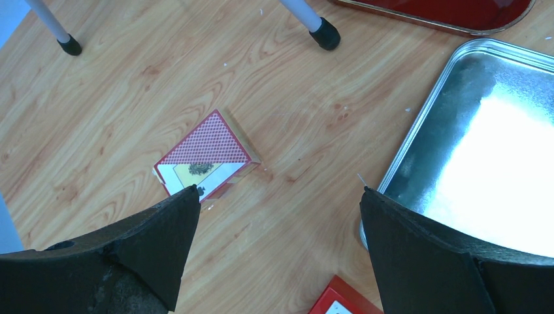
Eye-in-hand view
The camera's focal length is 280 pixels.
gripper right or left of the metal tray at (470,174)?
Left
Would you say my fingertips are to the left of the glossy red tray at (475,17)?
Yes
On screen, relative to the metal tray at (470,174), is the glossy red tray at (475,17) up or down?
Up
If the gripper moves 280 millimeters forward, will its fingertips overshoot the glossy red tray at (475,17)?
Yes
